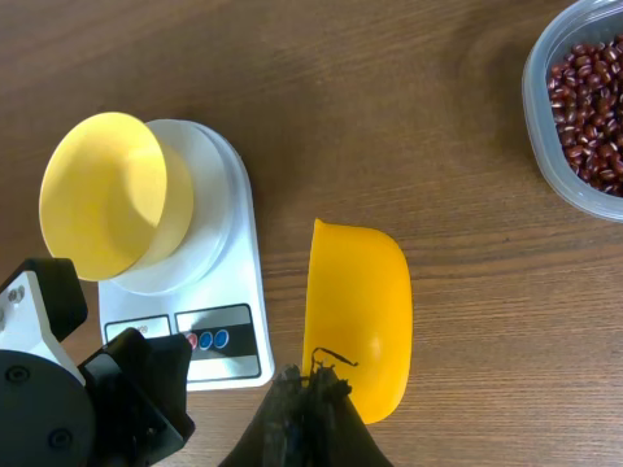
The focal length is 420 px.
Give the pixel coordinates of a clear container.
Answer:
(565,192)

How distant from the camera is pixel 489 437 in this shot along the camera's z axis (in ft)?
0.874

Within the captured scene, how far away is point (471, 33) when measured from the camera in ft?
0.989

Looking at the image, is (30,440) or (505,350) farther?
(505,350)

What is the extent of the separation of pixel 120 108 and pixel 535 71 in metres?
0.364

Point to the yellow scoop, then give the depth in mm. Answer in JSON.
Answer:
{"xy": [362, 299], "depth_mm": 114}

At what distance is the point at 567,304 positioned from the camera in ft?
0.852

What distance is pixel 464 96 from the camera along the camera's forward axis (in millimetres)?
297

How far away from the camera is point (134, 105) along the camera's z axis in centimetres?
40.6

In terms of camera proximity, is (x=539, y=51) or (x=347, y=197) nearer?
(x=539, y=51)

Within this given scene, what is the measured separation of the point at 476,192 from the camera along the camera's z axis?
287 mm

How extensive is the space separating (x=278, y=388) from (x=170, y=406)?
168 millimetres

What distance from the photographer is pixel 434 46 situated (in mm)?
310

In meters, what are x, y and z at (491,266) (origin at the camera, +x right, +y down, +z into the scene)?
(0.119, 0.022, 0.278)

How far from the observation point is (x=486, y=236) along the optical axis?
0.281 m

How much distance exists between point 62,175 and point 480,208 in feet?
1.008

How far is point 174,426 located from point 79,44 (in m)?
0.417

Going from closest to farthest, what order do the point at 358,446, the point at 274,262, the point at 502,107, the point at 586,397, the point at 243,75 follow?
1. the point at 358,446
2. the point at 586,397
3. the point at 502,107
4. the point at 274,262
5. the point at 243,75

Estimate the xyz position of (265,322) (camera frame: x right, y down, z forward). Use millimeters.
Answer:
(-35, 67, 316)
